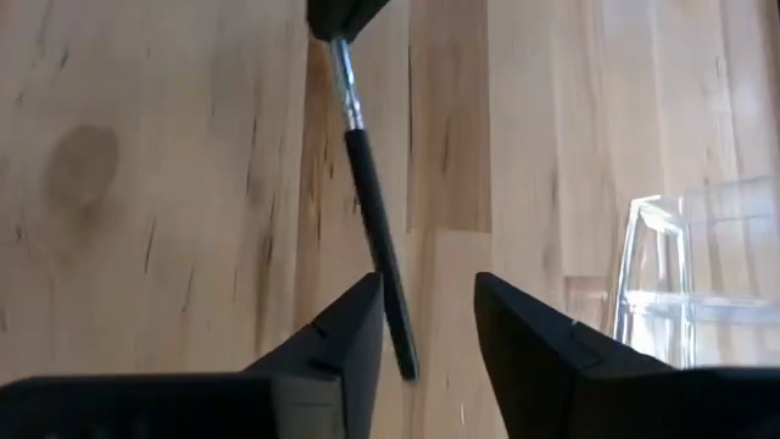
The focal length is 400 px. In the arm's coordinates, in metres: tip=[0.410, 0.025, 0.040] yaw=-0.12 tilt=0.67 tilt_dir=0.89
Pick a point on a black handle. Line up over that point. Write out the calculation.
Black handle: pixel (372, 232)
Where the gripper would land: (376, 289)
Error right in the image ≈ -0.011 m
Error up in the image ≈ 0.018 m
Image right, in the arm's axes = (cos(yaw), sin(yaw)) = (cos(-0.12), sin(-0.12)) = (0.993, -0.120)
Image up, in the arm's axes = (-sin(yaw), cos(yaw)) = (0.120, 0.993)
Move = error right · image right + error up · image up = -0.011 · (0.993, -0.120) + 0.018 · (0.120, 0.993) = (-0.009, 0.019) m
Goal = tip + move = (0.410, 0.025) + (-0.009, 0.019) = (0.401, 0.044) m
Length of the move = √((-0.009)² + 0.019²) = 0.021 m
Lined up already (within 0.02 m)? 0.021 ≥ 0.02, so no
